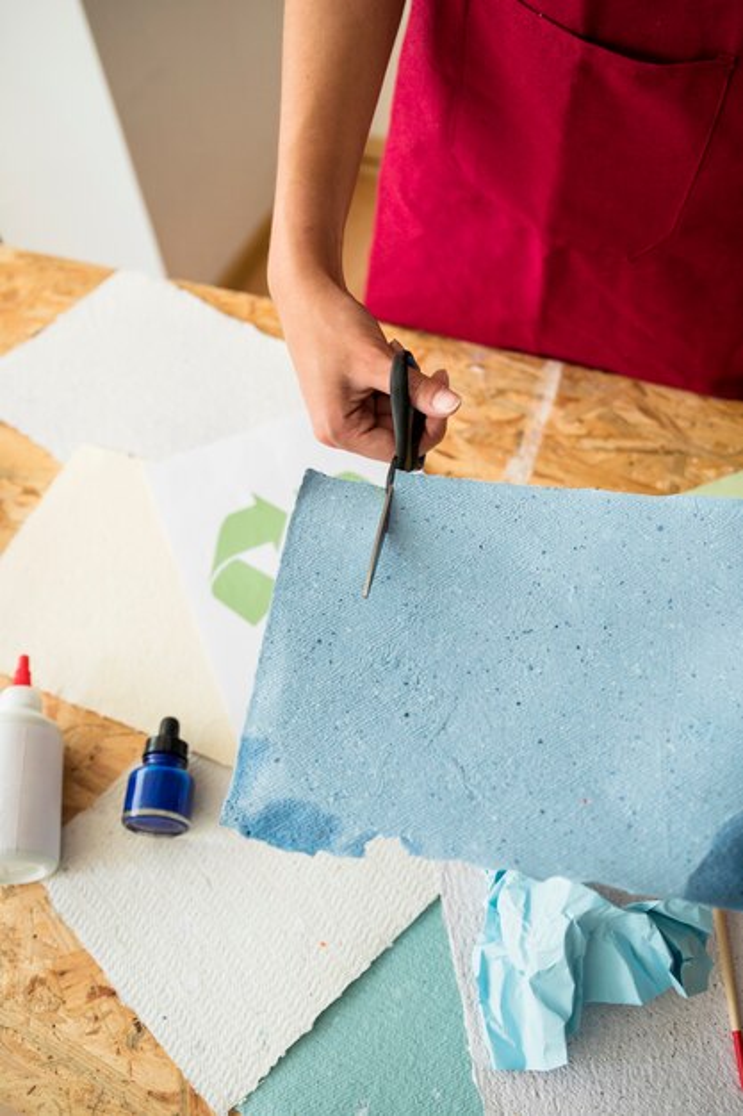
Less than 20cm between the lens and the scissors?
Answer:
No
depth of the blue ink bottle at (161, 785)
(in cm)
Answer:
66.8cm
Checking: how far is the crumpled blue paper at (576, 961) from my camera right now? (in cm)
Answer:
60.4cm
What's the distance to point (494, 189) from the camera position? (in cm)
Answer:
79.8cm
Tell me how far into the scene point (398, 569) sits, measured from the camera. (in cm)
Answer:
55.6cm
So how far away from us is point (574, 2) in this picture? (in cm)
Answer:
67.2cm
